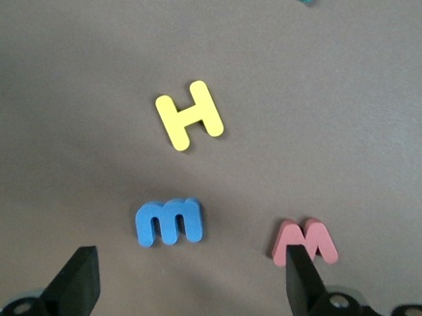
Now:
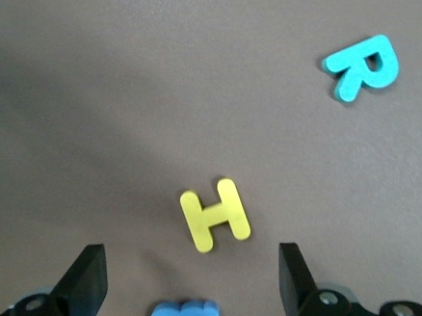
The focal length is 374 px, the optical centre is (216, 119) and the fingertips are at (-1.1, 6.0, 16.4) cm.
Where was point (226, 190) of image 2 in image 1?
[199, 92]
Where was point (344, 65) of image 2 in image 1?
out of view
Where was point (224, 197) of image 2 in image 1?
[197, 98]
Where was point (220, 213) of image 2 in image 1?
[194, 113]
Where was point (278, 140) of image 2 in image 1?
[246, 42]
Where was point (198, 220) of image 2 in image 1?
[174, 121]
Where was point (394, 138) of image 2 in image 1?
[356, 34]
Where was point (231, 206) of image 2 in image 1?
[205, 106]
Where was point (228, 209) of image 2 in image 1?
[202, 109]
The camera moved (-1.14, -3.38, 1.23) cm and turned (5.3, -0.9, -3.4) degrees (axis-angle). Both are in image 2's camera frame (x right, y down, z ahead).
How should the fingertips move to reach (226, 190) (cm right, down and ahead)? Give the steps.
In image 1: (199, 92)
Lens distortion: small
Without the rotation = (199, 92) rotated by (-5.3, 0.9, 3.4) degrees = (206, 126)
Parallax in y = 126 − 190 = -64 px
Pixels from centre = 126 − 119 = 7 px
Depth = (focal length × move down − pixels from centre × move ahead) / parallax = (374 × (-3.38) − 7 × 1.23) / (-64) = (-1264.12 − 8.61) / (-64) = -1272.73 / (-64) = 19.9 cm
Right of the camera = (x − centre x) × depth / focal length = (226 − 216) × 19.9 / 374 = 0.5 cm
Down from the camera = (y − centre y) × depth / focal length = (190 − 119) × 19.9 / 374 = 3.8 cm
Offset = (right, down, depth) − fingertips = (0.5, 3.8, 19.9) − (-1.1, 6.0, 16.4) = (1.6, -2.2, 3.5) cm
Would the fingertips close on that exact spot? no
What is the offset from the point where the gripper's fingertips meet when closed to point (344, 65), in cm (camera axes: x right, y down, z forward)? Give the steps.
In image 1: out of view, so can't triangulate
Depth by eye ≈ 19.0 cm
Right of the camera = (x − centre x) × depth / focal length = (344 − 216) × 19.0 / 374 = 6.5 cm
Down from the camera = (y − centre y) × depth / focal length = (65 − 119) × 19.0 / 374 = -2.7 cm
Offset = (right, down, depth) − fingertips = (6.5, -2.7, 19.0) − (-1.1, 6.0, 16.4) = (7.6, -8.7, 2.6) cm
Would the fingertips close on that exact spot? no
